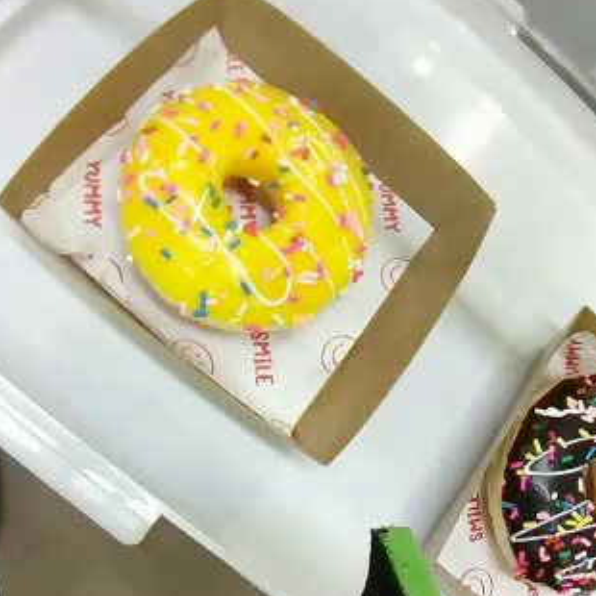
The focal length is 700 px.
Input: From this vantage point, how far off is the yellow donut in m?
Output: Around 0.227 m
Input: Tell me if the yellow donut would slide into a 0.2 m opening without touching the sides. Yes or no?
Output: Yes
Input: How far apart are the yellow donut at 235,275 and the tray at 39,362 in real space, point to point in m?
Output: Around 0.076 m
